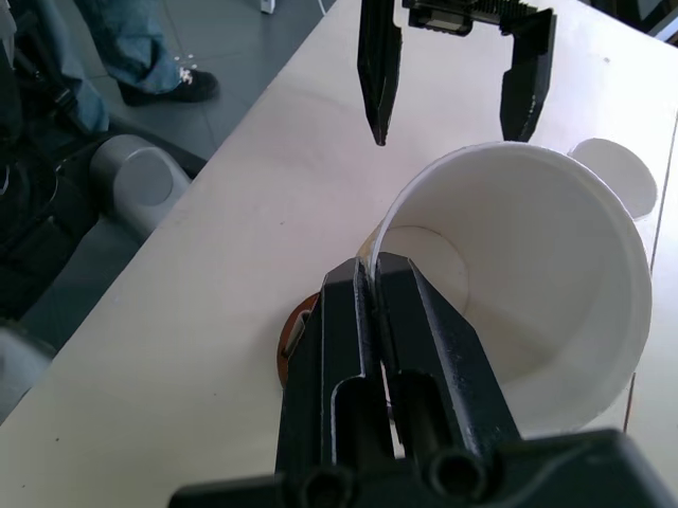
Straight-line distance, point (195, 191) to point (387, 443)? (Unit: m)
Approximately 0.295 m.
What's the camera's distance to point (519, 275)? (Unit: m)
Approximately 0.135 m.
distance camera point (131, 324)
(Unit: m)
Approximately 0.277 m.
